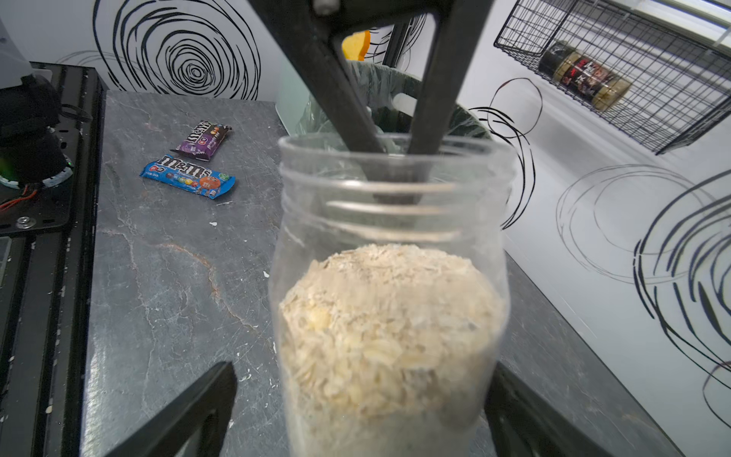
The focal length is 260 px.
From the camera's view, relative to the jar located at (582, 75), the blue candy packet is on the left.
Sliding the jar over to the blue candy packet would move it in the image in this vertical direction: down.
